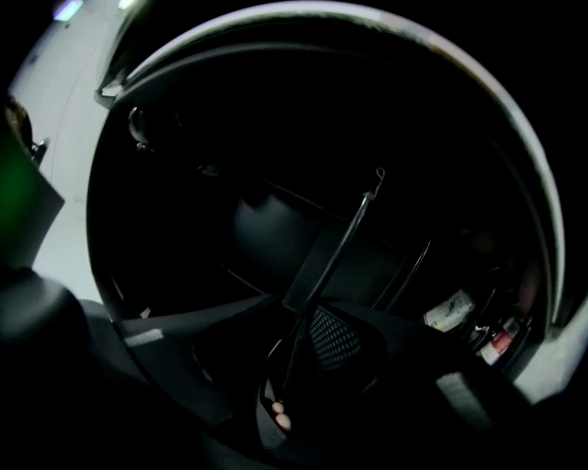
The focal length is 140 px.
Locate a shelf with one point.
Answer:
(303, 249)

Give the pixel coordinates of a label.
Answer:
(450, 311)

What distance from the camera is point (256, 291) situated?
0.336m
